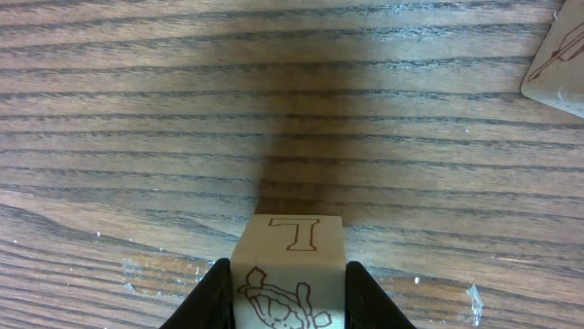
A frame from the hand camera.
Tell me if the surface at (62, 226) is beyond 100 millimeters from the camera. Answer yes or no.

Yes

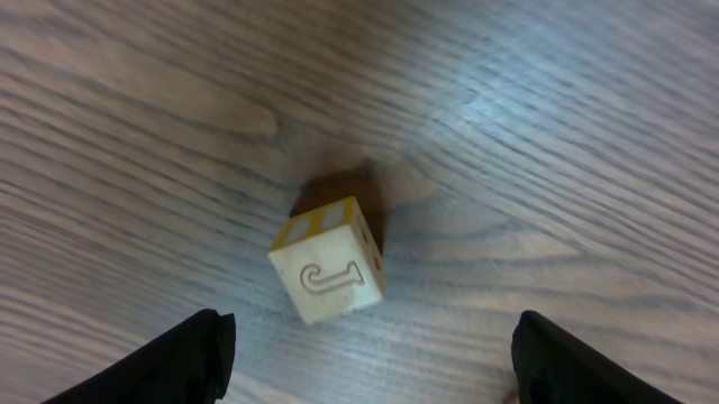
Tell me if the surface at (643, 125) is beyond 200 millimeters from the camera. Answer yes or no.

No

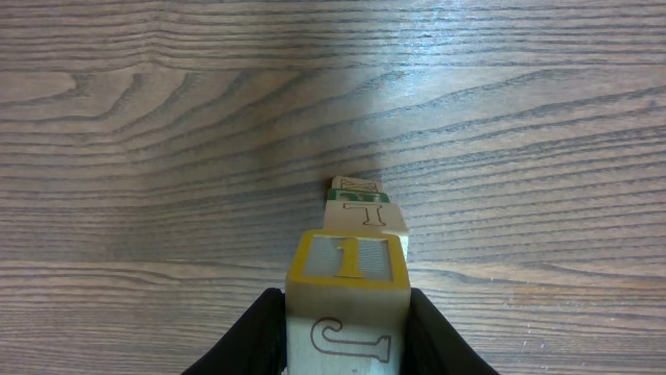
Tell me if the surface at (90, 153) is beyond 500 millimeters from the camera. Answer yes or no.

No

